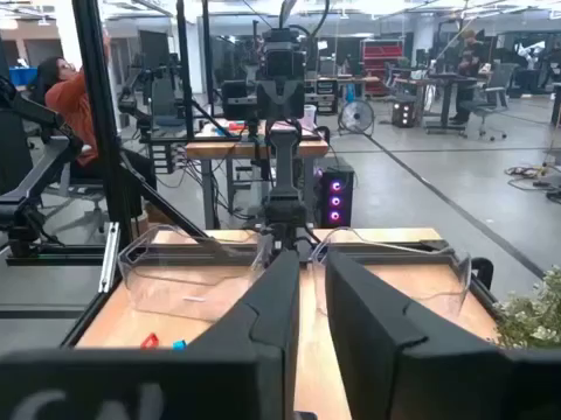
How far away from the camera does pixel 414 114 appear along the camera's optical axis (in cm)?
478.0

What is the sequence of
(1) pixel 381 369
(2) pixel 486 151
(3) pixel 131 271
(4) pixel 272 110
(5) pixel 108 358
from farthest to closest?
1. (2) pixel 486 151
2. (3) pixel 131 271
3. (4) pixel 272 110
4. (1) pixel 381 369
5. (5) pixel 108 358

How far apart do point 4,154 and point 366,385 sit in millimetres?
3154

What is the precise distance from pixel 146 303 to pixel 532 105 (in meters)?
5.382

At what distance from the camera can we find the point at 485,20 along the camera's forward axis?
4.368 metres

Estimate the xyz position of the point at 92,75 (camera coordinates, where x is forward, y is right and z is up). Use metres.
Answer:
(0.668, -0.338, 0.243)

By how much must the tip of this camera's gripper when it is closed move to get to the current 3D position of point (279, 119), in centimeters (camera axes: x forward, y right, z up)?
(49.9, -0.9, 16.3)

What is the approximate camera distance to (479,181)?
3.247 meters

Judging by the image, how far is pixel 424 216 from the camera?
267.3 centimetres

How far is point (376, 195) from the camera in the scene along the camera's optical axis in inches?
117.90

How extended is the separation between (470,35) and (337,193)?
134.50 inches

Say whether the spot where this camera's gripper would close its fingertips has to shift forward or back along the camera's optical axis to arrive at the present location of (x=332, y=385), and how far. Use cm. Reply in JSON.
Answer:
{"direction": "forward", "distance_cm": 39.1}

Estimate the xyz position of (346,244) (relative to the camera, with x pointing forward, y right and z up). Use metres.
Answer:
(0.805, 0.138, -0.072)

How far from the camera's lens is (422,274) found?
0.715 meters

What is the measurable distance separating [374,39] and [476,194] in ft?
8.009

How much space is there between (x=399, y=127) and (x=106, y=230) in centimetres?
462.8

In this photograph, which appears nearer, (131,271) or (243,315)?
(243,315)

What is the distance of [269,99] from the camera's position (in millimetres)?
587

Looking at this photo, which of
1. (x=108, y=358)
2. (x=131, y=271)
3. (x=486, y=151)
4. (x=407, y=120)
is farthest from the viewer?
(x=407, y=120)

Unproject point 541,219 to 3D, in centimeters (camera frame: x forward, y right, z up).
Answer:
(260.8, 177.7, -6.7)

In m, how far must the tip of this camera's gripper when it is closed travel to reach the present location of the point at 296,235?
0.669

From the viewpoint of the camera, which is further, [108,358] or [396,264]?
[396,264]

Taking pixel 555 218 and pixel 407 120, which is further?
pixel 407 120

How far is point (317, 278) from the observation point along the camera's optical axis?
710 millimetres

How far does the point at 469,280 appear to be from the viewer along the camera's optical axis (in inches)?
25.65

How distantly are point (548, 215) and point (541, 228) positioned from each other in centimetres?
25.1

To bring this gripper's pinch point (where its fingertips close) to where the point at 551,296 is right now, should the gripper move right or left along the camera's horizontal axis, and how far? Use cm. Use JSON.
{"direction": "right", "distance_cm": 27.0}
